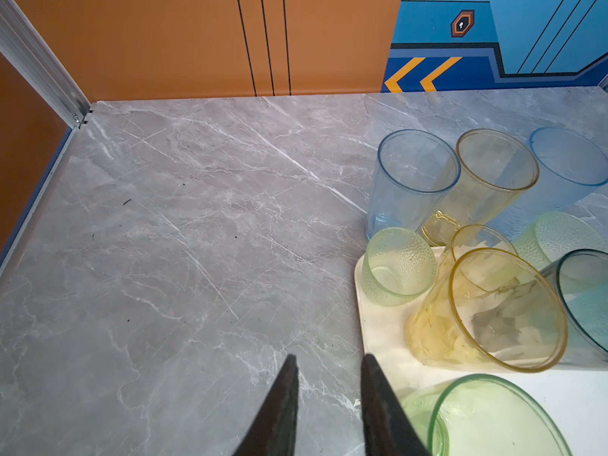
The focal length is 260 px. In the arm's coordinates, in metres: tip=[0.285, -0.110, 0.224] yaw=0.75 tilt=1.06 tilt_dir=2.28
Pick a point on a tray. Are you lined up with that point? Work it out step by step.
Tray: at (607, 407)
Where the gripper would land if it went straight down: (312, 394)
Offset right in the image ≈ 0.321 m
Offset up in the image ≈ -0.013 m
Image right, in the arm's axes = (cos(yaw), sin(yaw)) = (cos(0.75), sin(0.75)) = (0.732, 0.682)
Image up, in the arm's axes = (-sin(yaw), cos(yaw)) = (-0.682, 0.732)
Move = offset right * image right + offset up * image up = 0.321 * (0.732, 0.682) + (-0.013) * (-0.682, 0.732) = (0.244, 0.209) m
Goal = tip + move = (0.285, -0.110) + (0.244, 0.209) = (0.529, 0.099) m
Distance to move = sqrt(0.244^2 + 0.209^2) = 0.321 m
Lined up (within 0.02 m)? 0.321 >= 0.02, so no
